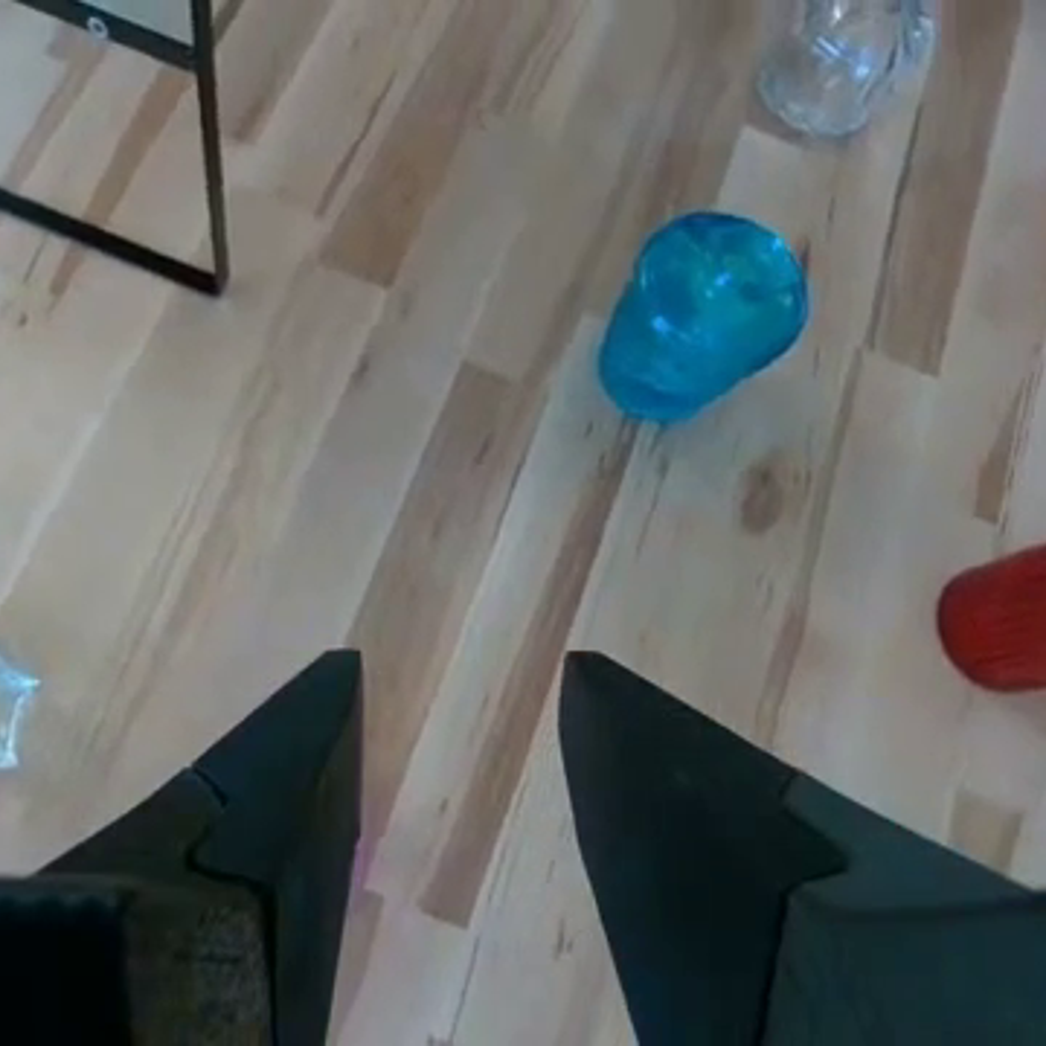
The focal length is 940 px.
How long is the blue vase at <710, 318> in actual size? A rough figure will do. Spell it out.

ten centimetres

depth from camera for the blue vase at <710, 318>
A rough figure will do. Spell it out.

thirty-seven centimetres

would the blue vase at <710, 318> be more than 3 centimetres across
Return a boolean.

true

